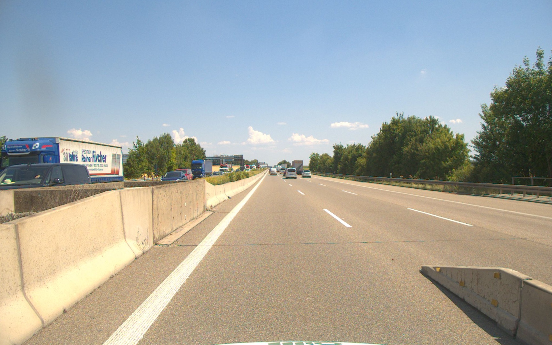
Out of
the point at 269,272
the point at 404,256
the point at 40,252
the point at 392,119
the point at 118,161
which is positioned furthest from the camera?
the point at 392,119

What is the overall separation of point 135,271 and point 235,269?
1.55m

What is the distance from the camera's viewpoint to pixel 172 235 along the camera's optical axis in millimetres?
10752

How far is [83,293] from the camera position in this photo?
17.9 feet

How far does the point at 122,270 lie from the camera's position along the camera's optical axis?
700 centimetres

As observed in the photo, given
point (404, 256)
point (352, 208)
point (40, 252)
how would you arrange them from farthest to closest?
point (352, 208) > point (404, 256) > point (40, 252)

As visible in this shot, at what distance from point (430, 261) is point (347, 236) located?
3254 mm

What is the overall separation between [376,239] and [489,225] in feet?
15.9

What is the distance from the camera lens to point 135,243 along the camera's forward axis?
27.1ft

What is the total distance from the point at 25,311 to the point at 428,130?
54303mm

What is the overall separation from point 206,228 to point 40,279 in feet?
25.6

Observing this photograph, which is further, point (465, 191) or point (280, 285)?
point (465, 191)

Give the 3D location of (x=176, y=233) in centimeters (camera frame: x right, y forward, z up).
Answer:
(-250, 1112, -146)

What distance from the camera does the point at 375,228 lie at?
42.0 ft

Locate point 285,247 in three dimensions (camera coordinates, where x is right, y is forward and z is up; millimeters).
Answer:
(110, 9577, -1519)

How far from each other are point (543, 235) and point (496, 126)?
96.6 feet

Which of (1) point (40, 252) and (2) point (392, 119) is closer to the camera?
(1) point (40, 252)

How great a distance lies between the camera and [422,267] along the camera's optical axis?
25.2 ft

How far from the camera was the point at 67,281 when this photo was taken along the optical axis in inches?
208

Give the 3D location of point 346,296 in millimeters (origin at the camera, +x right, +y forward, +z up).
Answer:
(815, 5758, -1499)

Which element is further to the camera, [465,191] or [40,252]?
[465,191]

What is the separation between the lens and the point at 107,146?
4056 cm

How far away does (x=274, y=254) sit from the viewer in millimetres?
8659
